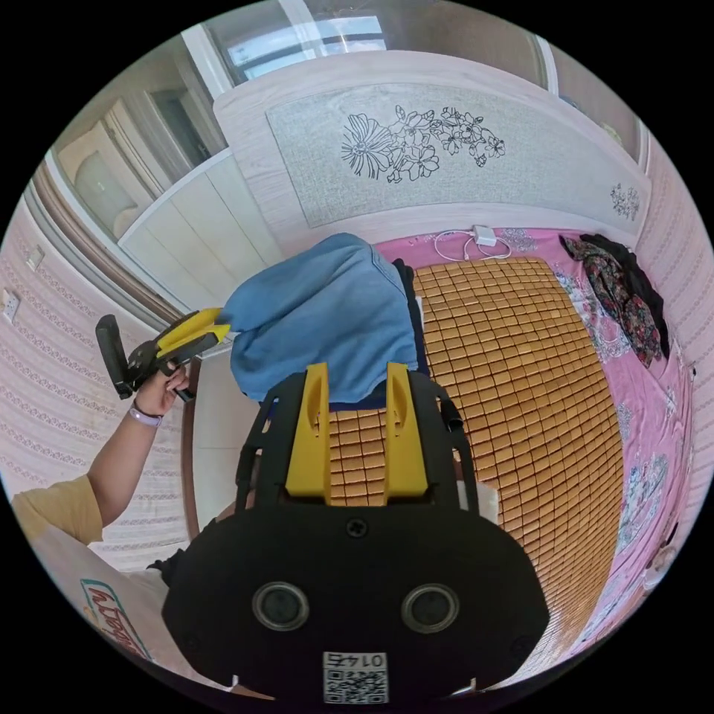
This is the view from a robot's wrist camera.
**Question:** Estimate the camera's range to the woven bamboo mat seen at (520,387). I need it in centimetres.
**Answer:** 43.4 cm or so.

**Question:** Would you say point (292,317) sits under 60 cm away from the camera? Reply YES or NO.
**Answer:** YES

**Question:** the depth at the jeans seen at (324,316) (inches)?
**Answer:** About 12.1 in from the camera.

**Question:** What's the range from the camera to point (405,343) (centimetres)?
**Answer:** 28.9 cm, roughly.

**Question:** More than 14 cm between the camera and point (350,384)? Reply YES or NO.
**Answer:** YES

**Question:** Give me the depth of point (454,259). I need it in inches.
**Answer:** Maybe 24.4 in.

